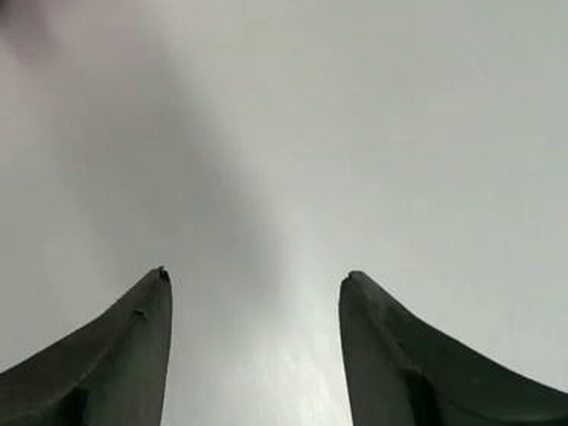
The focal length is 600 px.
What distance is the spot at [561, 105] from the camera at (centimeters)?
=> I'd estimate 40.4 centimeters.
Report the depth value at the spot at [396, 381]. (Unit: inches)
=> Looks like 3.4 inches.
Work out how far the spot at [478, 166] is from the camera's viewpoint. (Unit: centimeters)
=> I'd say 39.7 centimeters.
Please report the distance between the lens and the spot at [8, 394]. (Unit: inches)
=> 2.9 inches from the camera.
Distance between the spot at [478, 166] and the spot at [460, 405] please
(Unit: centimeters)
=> About 35.1 centimeters.
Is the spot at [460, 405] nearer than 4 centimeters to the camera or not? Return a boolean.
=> false
